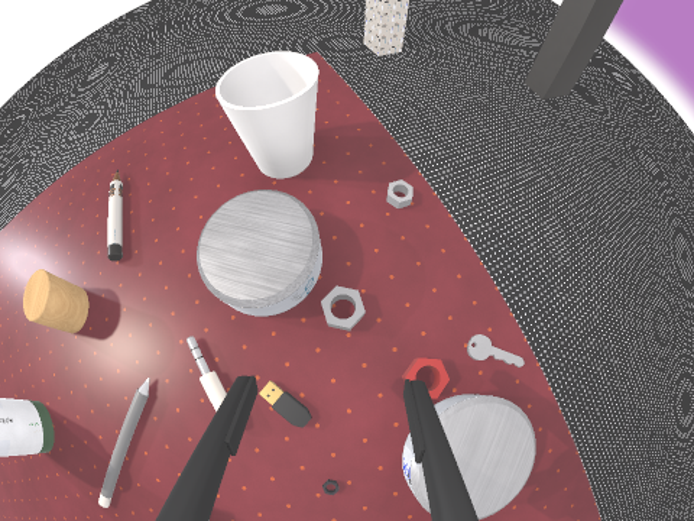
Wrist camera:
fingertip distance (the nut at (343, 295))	9 cm
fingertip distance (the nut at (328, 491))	11 cm
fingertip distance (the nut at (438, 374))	10 cm
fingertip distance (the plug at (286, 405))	8 cm
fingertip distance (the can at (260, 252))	10 cm
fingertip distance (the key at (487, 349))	13 cm
